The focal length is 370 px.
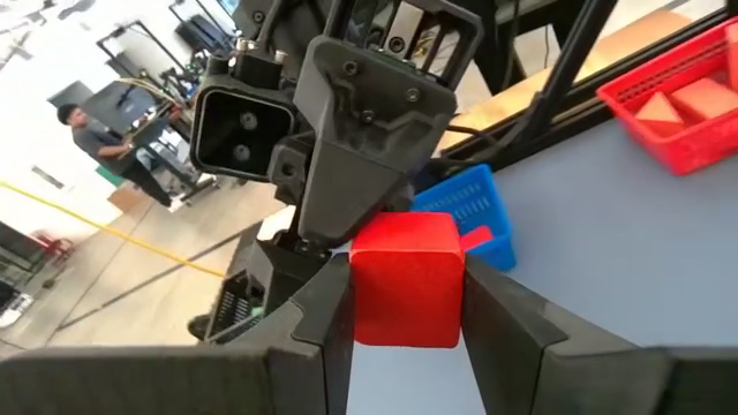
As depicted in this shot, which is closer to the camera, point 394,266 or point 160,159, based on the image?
point 394,266

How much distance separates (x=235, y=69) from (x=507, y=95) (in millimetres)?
481

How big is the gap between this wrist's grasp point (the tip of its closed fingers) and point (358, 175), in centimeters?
3.3

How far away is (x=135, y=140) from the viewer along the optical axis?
401.7cm

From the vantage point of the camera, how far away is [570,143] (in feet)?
1.401

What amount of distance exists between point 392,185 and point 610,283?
27.0cm

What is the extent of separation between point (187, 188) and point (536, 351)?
5130 mm

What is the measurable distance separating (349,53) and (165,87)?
5303mm

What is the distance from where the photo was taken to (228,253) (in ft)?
9.611

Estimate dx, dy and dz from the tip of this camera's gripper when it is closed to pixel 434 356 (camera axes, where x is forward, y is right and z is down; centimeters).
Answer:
(23.6, 4.7, 11.6)

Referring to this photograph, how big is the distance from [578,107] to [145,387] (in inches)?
19.50

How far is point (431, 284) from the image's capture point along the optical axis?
0.099 metres

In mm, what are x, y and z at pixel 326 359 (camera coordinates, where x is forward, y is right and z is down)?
(69, -8, 27)

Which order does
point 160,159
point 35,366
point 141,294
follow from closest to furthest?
point 35,366
point 141,294
point 160,159

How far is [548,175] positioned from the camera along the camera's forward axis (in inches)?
16.32

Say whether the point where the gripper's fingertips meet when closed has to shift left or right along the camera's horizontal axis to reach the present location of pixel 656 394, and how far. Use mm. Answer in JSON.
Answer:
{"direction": "right", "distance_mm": 20}

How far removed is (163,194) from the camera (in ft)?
14.818

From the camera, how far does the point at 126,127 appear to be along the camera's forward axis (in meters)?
4.023

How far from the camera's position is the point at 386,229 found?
110 millimetres

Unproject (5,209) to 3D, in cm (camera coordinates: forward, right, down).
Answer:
(502.8, -498.8, -2.8)

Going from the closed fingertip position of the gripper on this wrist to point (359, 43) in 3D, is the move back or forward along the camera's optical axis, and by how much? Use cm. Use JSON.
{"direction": "forward", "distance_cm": 2.7}

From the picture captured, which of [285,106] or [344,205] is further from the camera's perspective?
[285,106]

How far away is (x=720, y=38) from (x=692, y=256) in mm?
215

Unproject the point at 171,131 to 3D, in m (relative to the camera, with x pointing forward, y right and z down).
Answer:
(4.699, -2.543, -1.004)

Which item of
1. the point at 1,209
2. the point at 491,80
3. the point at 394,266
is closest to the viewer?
the point at 394,266

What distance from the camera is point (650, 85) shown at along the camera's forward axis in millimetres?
362
